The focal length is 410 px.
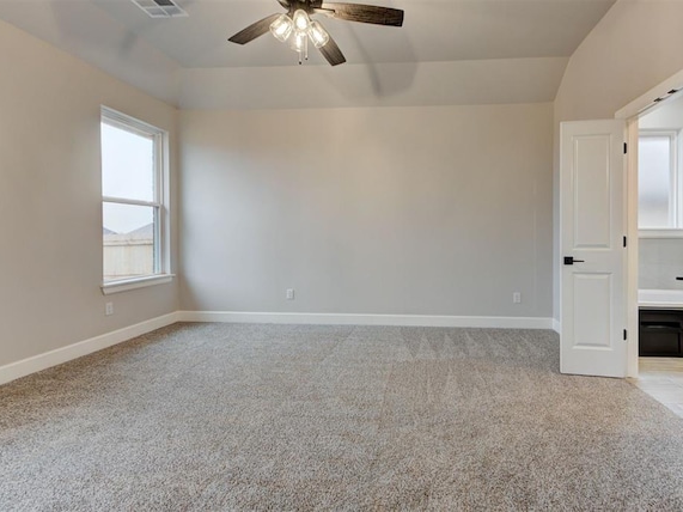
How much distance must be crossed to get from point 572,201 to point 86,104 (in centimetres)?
437

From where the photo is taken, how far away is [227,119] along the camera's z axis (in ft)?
17.3

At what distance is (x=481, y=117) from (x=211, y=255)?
12.4 ft

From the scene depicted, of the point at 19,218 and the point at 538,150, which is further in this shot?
the point at 538,150

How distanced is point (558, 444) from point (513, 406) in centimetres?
50

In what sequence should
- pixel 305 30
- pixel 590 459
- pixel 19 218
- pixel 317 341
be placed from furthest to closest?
pixel 317 341 > pixel 19 218 > pixel 305 30 > pixel 590 459

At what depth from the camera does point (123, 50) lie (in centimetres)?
400

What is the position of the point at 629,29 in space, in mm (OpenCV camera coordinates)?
(2203, -1731, 3024)

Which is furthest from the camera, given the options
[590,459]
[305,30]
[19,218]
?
[19,218]

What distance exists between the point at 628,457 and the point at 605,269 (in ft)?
5.25

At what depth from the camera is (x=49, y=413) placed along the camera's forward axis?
261cm

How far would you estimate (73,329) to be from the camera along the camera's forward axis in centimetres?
380

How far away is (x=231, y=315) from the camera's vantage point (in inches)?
210

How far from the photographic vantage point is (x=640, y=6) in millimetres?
2869

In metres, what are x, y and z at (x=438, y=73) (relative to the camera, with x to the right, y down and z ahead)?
(1.09, -2.05, 4.53)

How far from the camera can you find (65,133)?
3.67 m

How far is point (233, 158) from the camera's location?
5.28m

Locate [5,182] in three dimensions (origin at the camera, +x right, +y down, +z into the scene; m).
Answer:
(-2.53, -0.55, 3.17)

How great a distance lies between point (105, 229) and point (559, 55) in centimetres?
504

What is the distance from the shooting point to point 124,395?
289 cm

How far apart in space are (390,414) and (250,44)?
12.6 feet

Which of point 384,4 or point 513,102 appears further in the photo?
point 513,102

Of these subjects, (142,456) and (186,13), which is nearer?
(142,456)
